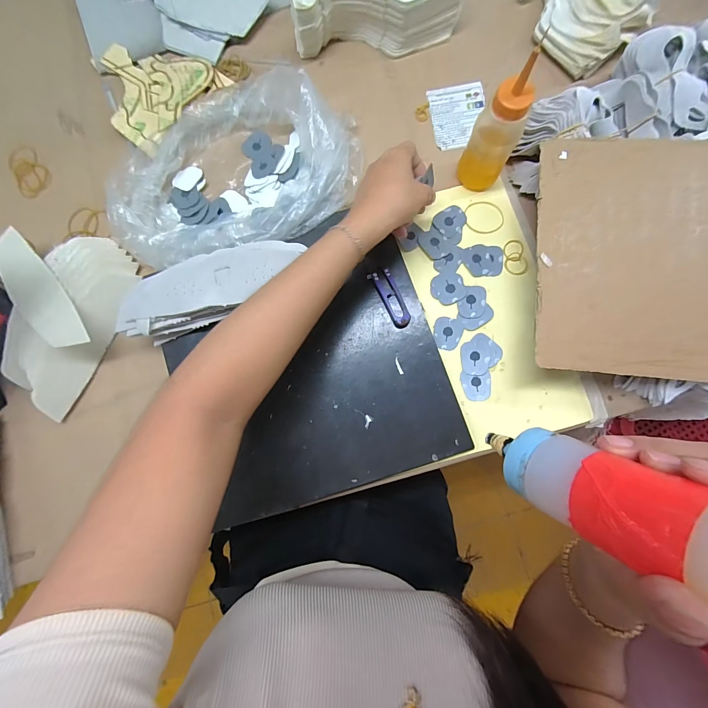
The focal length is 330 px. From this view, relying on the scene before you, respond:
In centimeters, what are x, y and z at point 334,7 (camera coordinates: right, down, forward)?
(-2.5, -44.0, 41.4)

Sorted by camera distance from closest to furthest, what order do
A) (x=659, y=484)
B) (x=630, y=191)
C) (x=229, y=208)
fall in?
(x=659, y=484)
(x=630, y=191)
(x=229, y=208)

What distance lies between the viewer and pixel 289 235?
38.3 cm

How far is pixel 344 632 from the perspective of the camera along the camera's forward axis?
22.3cm

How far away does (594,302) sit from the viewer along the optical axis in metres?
0.321

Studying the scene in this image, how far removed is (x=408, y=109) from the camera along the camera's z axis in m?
0.429

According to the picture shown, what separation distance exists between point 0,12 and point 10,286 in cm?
46.2

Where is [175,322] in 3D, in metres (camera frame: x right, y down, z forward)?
(-0.195, -0.034, 0.358)

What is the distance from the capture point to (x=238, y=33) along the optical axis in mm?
453

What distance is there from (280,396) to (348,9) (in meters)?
0.497

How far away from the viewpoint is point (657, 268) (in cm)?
32.0

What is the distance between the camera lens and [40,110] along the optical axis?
1.502ft

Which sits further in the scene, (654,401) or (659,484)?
(654,401)

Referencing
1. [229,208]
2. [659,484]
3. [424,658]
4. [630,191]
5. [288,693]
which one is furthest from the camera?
[229,208]

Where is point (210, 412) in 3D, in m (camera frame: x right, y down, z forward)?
(-0.100, 0.041, 0.228)

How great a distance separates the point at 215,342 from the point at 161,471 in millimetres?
94

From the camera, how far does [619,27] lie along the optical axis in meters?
0.385

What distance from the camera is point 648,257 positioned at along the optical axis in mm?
321

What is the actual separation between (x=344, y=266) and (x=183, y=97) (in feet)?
1.234

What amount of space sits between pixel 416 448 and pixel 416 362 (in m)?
0.092

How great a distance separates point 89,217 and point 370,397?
440mm

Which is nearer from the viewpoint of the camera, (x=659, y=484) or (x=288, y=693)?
(x=659, y=484)

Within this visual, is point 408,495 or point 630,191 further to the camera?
point 408,495
